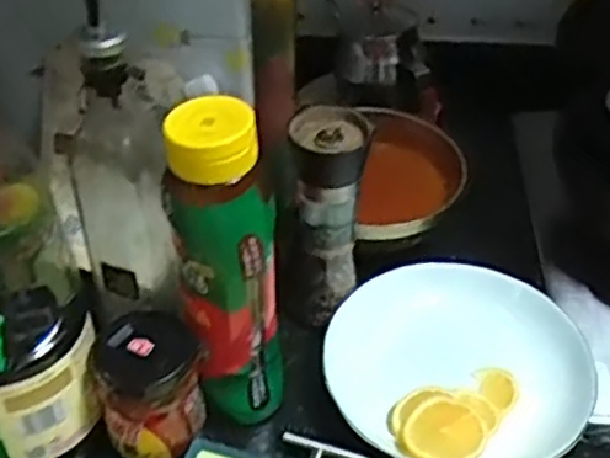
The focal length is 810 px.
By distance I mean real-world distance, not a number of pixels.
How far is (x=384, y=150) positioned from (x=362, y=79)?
0.257 ft

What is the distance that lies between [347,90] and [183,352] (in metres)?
0.394

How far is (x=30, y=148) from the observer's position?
71.9 centimetres

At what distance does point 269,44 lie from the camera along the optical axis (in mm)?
579

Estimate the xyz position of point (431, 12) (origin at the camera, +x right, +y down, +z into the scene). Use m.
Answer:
(0.145, -0.248, 0.926)

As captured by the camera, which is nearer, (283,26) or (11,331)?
(11,331)

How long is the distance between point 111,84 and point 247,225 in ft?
0.406

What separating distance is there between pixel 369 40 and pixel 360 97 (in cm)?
6.3

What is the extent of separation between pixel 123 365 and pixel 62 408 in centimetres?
4.9

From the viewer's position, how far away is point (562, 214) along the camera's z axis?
0.670 m

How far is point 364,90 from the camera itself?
833 millimetres

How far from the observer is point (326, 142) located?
568mm

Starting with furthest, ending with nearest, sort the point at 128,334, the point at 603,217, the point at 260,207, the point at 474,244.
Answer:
the point at 474,244
the point at 603,217
the point at 128,334
the point at 260,207

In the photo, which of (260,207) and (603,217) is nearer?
(260,207)

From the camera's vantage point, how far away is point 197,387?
55.9 centimetres

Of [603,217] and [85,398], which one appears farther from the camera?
[603,217]

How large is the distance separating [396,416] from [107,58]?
12.23 inches

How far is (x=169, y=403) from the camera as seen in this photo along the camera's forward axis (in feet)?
1.766

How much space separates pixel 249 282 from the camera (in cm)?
50.0

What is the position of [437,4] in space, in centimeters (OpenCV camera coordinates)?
(15.1, -25.7, 92.2)

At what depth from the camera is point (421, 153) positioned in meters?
0.774

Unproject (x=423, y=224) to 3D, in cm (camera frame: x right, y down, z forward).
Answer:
(9.8, -0.4, 66.3)

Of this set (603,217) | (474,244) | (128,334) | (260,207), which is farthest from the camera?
(474,244)
